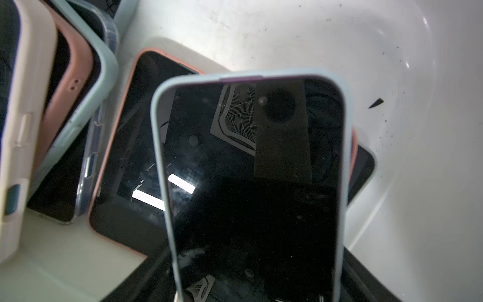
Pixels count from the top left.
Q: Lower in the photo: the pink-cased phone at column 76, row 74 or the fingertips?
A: In the photo, the fingertips appear lower than the pink-cased phone at column 76, row 74.
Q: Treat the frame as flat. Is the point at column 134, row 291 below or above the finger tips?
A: The point at column 134, row 291 appears below the finger tips in the frame.
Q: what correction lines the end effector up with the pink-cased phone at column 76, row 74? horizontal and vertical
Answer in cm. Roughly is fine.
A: Jog 9 cm to the left and 8 cm up.
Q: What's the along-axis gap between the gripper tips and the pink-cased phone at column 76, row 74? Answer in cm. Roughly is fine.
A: 4 cm.
